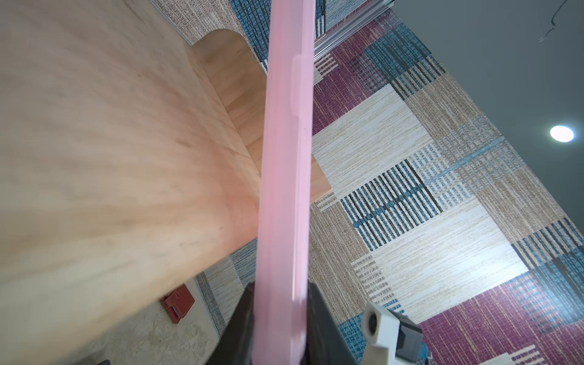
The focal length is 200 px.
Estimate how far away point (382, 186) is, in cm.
58.8
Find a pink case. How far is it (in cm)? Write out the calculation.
Location: (284, 193)
Edge pixels: (261, 181), (310, 183)
Span in the image = √((310 − 261)² + (183 − 181)²) = 49 px
Real span ≈ 1.9 cm
Distance from the camera = focal length × real span ÷ span in the image = 200 × 1.9 ÷ 49 = 7.8 cm
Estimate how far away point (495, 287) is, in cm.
50.5
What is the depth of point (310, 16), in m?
0.096
